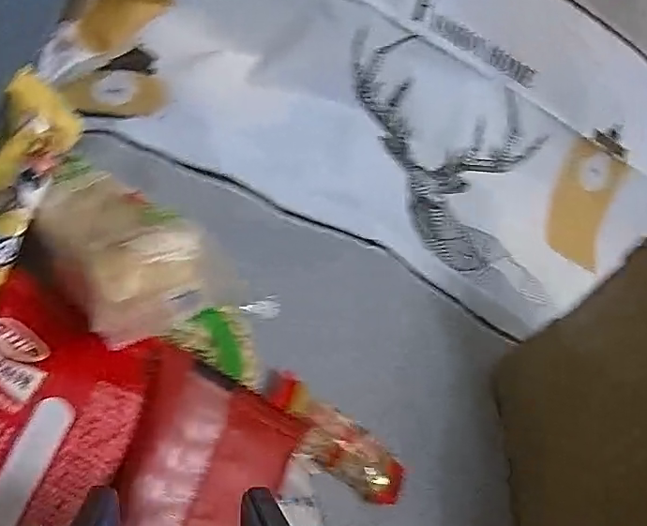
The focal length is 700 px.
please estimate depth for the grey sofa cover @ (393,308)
37.1 cm
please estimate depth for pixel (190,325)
25.5 cm
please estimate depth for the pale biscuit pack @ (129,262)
20.4 cm
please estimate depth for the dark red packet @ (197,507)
19.9 cm
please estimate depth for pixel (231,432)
21.6 cm
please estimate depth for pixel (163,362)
22.0 cm
